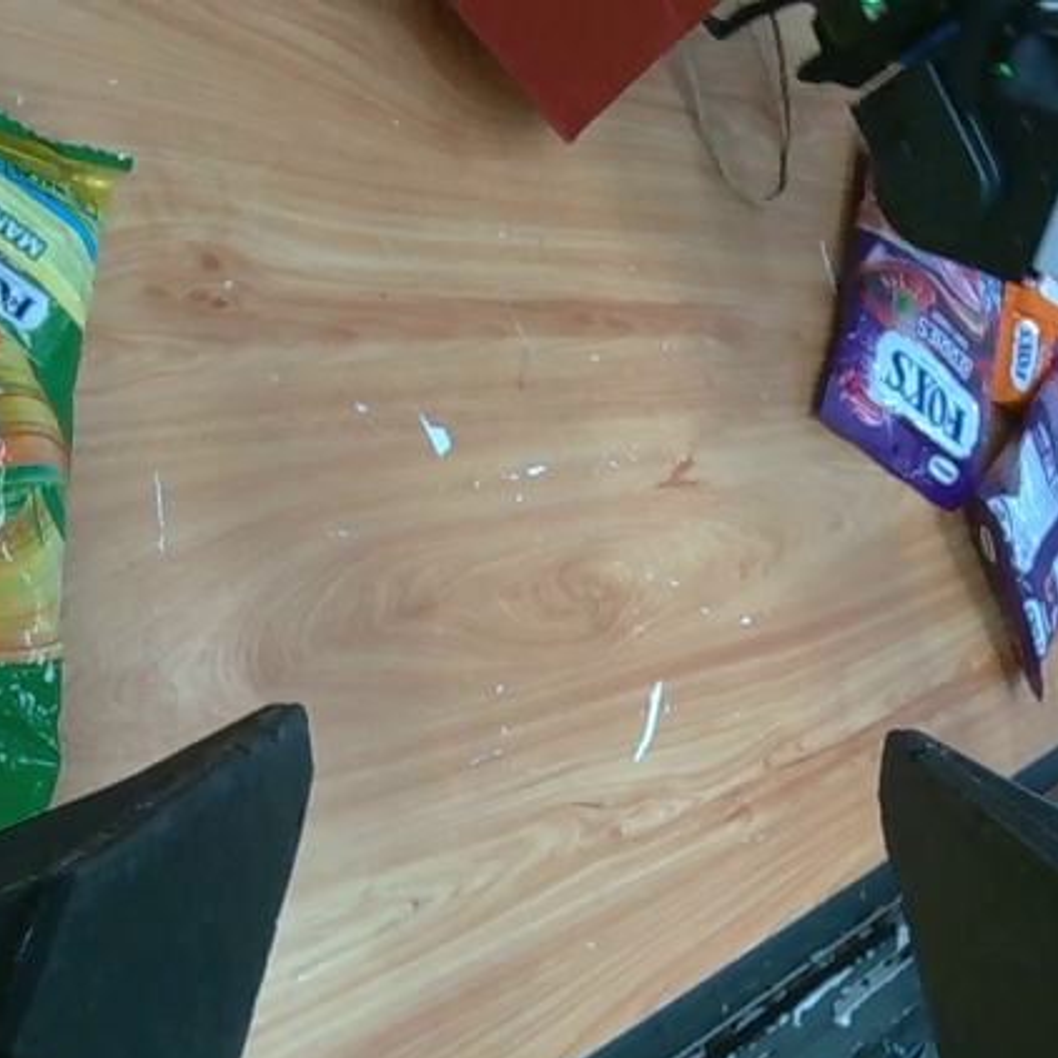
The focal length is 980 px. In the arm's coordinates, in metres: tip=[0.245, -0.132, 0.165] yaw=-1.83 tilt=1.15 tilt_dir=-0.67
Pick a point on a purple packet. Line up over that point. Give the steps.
Purple packet: pixel (921, 314)
Going straight down, the gripper lands at: (211, 722)
Error right in the picture ≈ 0.322 m
Error up in the picture ≈ 0.206 m
Picture right, in the arm's axes = (cos(yaw), sin(yaw)) = (cos(-1.83), sin(-1.83)) = (-0.256, -0.967)
Picture up, in the arm's axes = (-sin(yaw), cos(yaw)) = (0.967, -0.256)
Move = error right · picture right + error up · picture up = 0.322 · (-0.256, -0.967) + 0.206 · (0.967, -0.256) = (0.117, -0.364) m
Target = tip + move = (0.245, -0.132) + (0.117, -0.364) = (0.362, -0.496) m
Distance to move = √(0.117² + (-0.364)²) = 0.382 m
Lined up before moving (within 0.02 m)? 0.382 ≥ 0.02, so no
